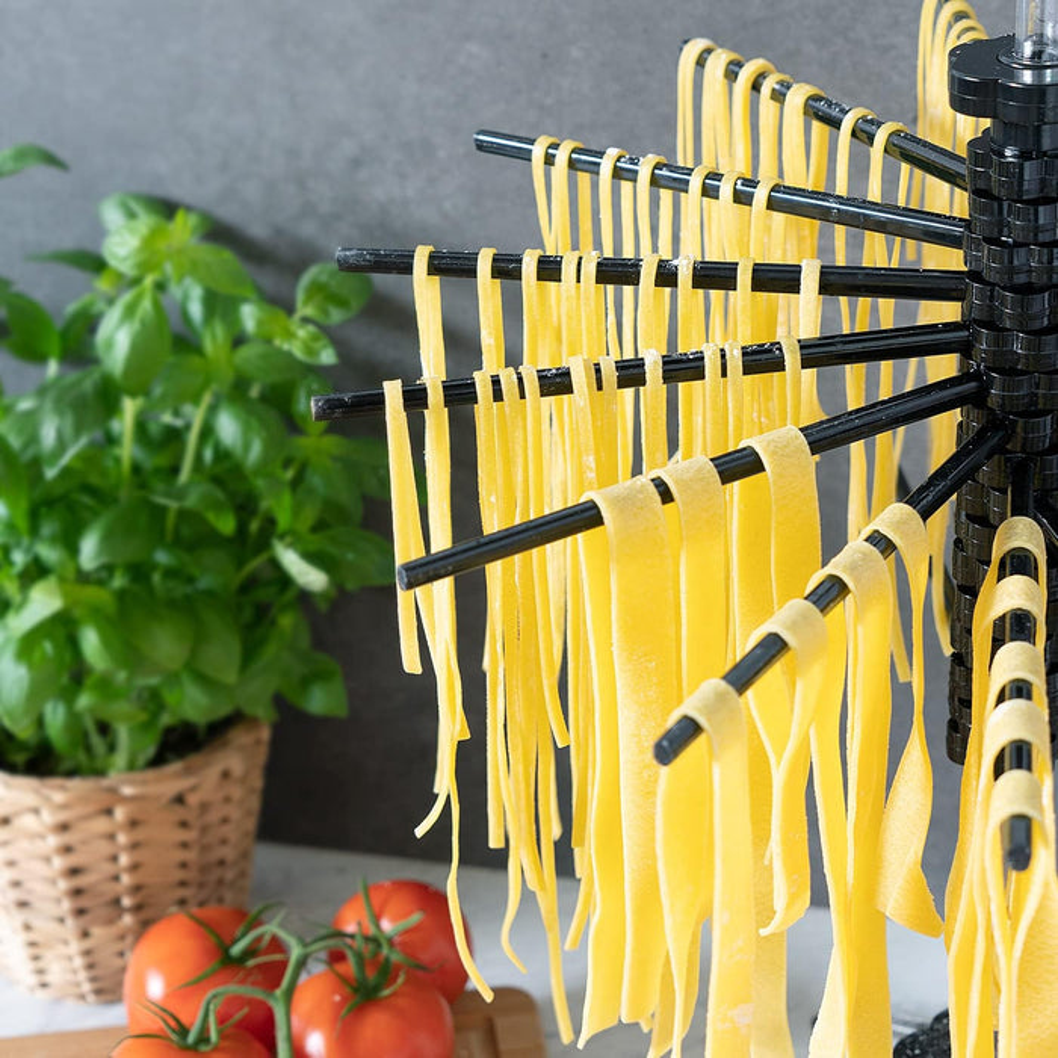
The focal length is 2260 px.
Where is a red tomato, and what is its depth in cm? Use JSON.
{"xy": [188, 962], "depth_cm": 94.4}
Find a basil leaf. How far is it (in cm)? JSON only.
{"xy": [135, 339], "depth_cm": 96.4}
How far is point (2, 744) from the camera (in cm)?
103.3
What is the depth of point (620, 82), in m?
0.961
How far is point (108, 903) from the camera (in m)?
1.019
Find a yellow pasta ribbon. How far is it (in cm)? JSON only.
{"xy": [641, 714], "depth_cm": 65.2}
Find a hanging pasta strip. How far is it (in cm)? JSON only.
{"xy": [531, 730], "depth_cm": 74.6}
